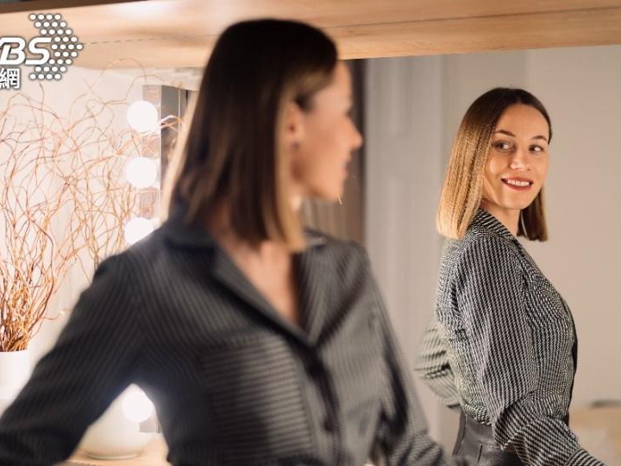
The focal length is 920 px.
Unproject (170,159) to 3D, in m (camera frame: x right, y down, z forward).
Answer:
(-0.37, -0.19, 2.42)

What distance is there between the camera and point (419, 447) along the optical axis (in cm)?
124

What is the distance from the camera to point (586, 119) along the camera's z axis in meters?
2.39

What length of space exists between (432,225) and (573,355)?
119cm

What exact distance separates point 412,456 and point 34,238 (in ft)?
4.90

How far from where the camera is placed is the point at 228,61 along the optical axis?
1079 millimetres

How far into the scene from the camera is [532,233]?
1965mm

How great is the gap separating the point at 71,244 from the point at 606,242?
138 centimetres

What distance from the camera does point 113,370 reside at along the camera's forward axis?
106 cm

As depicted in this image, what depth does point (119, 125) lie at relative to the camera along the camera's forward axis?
2.43 metres

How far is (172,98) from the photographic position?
7.79ft

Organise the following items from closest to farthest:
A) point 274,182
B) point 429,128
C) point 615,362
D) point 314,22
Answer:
point 274,182 < point 314,22 < point 615,362 < point 429,128

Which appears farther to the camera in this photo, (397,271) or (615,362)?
(397,271)

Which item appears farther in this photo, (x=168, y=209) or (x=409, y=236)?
(x=409, y=236)

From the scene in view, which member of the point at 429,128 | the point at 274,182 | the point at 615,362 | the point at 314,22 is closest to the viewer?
the point at 274,182

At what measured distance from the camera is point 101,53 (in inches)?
88.5

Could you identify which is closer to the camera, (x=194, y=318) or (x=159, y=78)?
(x=194, y=318)

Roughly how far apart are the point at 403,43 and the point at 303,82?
3.08 feet

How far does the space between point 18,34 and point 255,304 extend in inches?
51.0

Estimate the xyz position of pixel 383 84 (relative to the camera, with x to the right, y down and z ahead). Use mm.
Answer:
(233, -475, 2944)

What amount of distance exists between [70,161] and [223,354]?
1499 mm

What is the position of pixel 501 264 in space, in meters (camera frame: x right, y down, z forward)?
(0.34, 0.06, 1.65)

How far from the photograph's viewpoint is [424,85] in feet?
8.90
